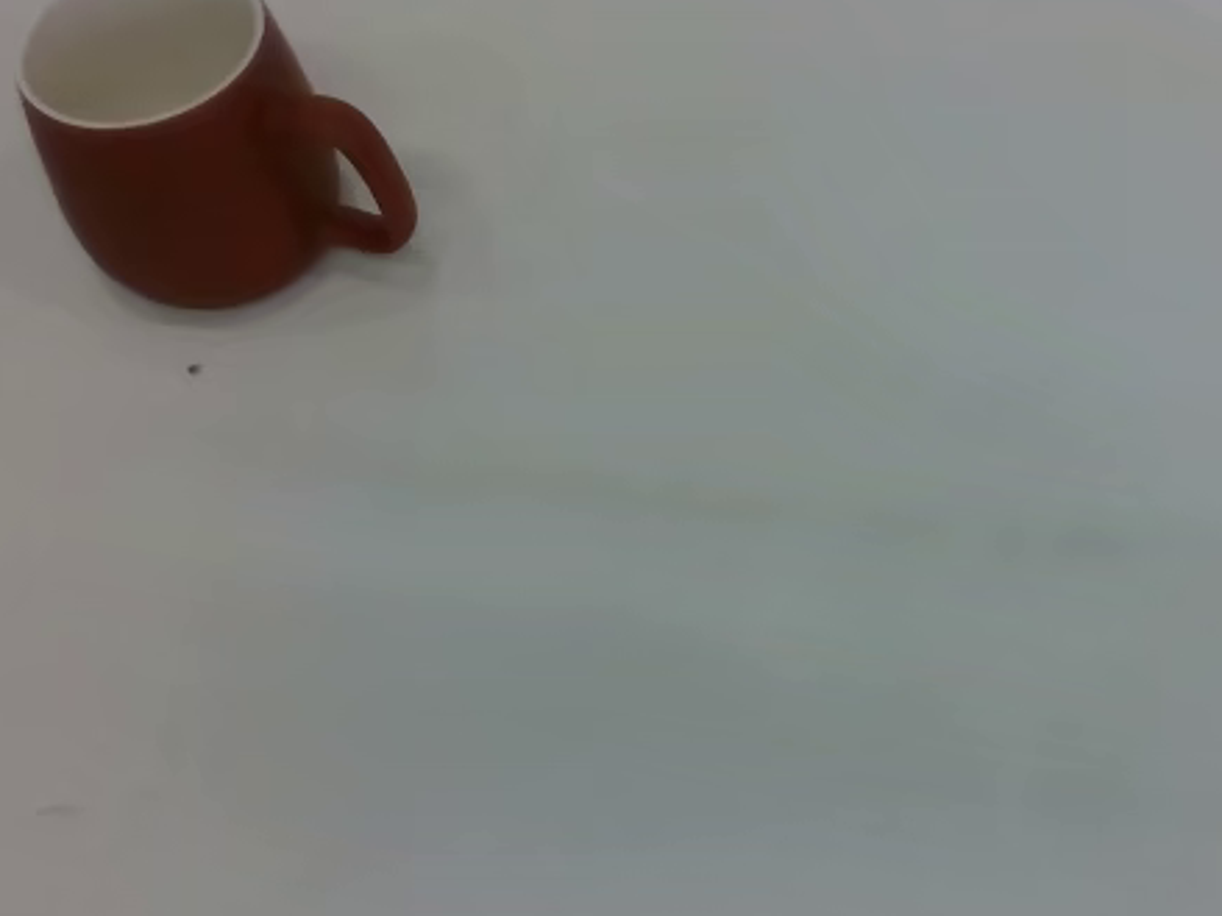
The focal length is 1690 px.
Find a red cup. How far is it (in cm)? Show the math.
Location: (187, 140)
Edge pixels: (54, 185), (309, 88)
Size in the image = √((309 - 54)² + (185 - 88)²) = 273 px
Actual size ≈ 8.9 cm
Depth = focal length · actual size / size in the image = 1690 · 8.9 / 273 = 55.1 cm
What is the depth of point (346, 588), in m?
0.548
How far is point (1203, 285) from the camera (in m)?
0.596
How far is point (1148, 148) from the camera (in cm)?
62.8
